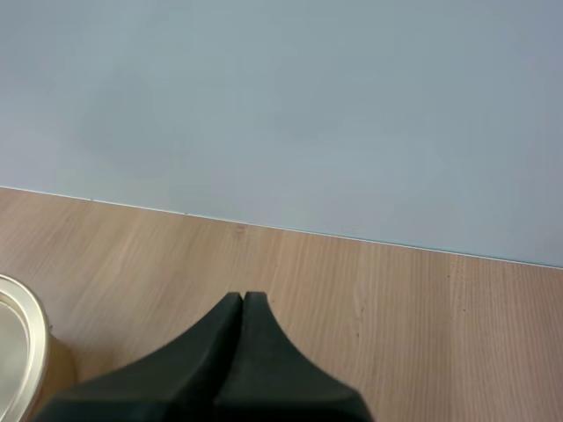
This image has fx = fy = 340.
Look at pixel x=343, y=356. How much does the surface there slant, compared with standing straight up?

90 deg

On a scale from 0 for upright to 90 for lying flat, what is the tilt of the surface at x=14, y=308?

76 deg

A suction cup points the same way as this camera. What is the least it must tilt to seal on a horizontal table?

40 deg

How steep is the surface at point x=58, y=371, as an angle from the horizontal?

77 deg

